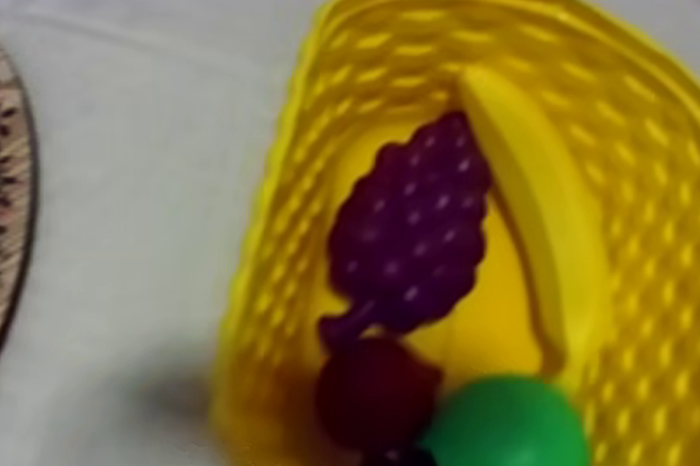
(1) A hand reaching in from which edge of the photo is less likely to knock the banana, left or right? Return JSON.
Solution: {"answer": "left"}
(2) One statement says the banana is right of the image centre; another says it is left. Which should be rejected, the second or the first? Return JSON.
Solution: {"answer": "the second"}
